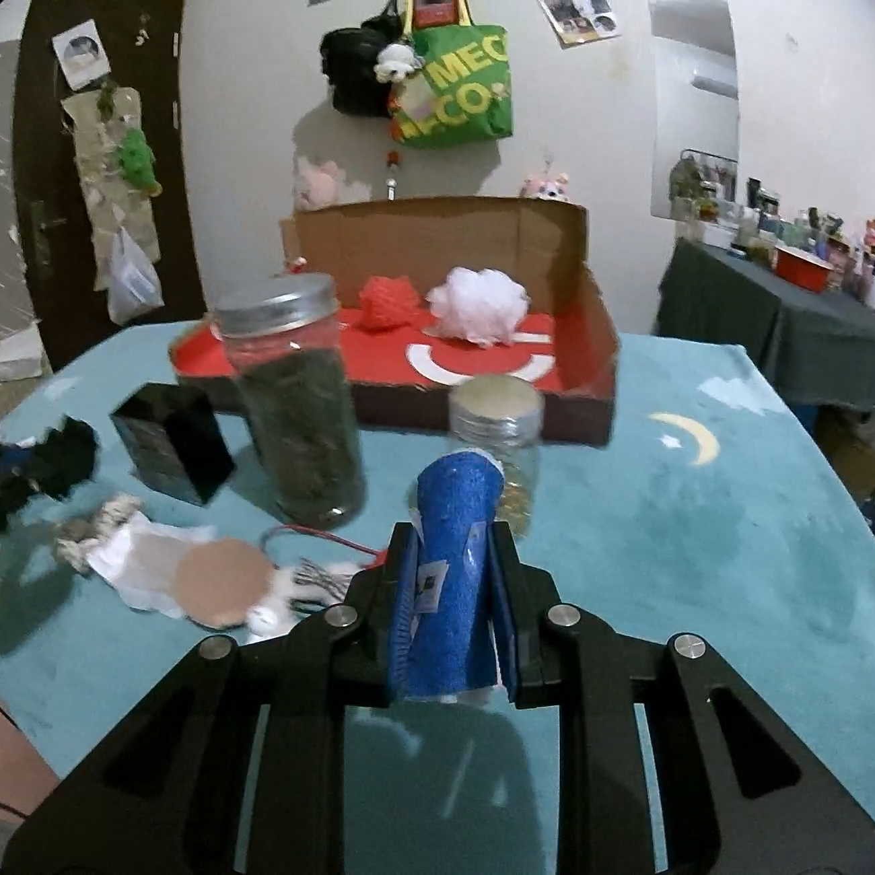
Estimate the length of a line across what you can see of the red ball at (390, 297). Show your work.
True span ≈ 5.6 cm
Endpoints: (390, 277), (390, 330)
Span in the image = 330 - 277 = 53 px
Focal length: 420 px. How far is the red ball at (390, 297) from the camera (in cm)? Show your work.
Distance = focal length × true span / span in the image = 420 × 5.6 / 53 = 44.4 cm
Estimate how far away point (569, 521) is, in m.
0.22
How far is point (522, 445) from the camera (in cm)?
17.4
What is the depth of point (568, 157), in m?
1.01
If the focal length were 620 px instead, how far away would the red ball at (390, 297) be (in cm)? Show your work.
Distance = focal length × true span / span in the image = 620 × 5.6 / 53 = 65.5 cm
